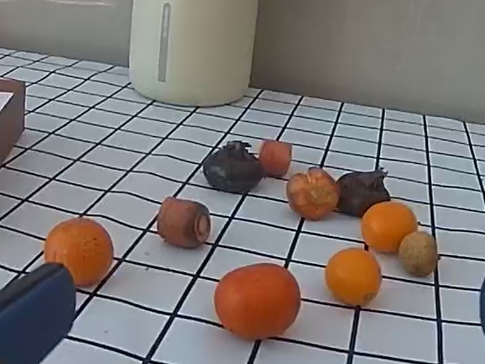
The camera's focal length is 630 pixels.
1. Would rotating the camera to the left push the small speckled fruit at (419, 247) further from the centre of view?
yes
2. The small speckled fruit at (419, 247) sits toward which compass direction, east or west, if this photo was taken with the camera level and looking south?
west
